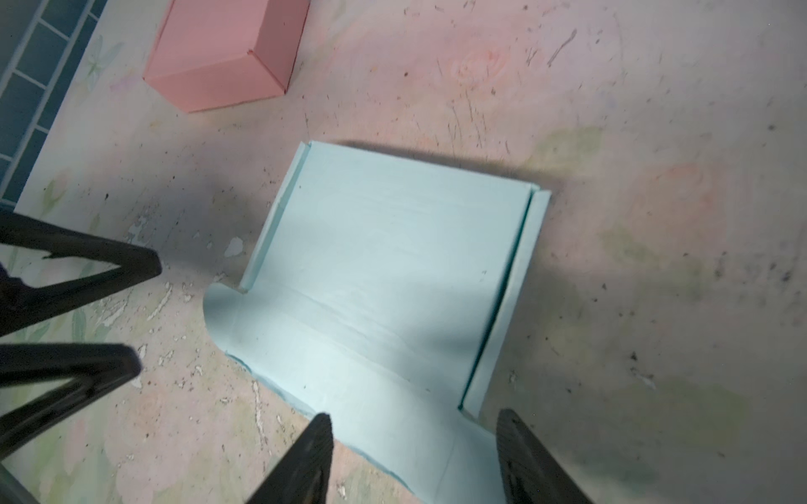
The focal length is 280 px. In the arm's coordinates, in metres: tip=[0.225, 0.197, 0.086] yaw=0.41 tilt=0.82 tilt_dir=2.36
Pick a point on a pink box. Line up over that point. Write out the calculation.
Pink box: at (222, 56)
Going straight down, the gripper lands at: (437, 407)
Offset right in the picture ≈ -0.183 m
Offset up in the picture ≈ 0.256 m
Picture right, in the arm's axes = (cos(yaw), sin(yaw)) = (cos(0.41), sin(0.41)) = (0.917, 0.399)
Picture up, in the arm's axes = (-sin(yaw), cos(yaw)) = (-0.399, 0.917)
Move = offset right × picture right + offset up × picture up = -0.183 × (0.917, 0.399) + 0.256 × (-0.399, 0.917) = (-0.270, 0.162) m
Target = tip + move = (0.225, 0.197) + (-0.270, 0.162) = (-0.045, 0.359) m
Distance to move = √((-0.270)² + 0.162²) = 0.315 m
Lined up before the move (within 0.02 m)? 0.315 ≥ 0.02, so no
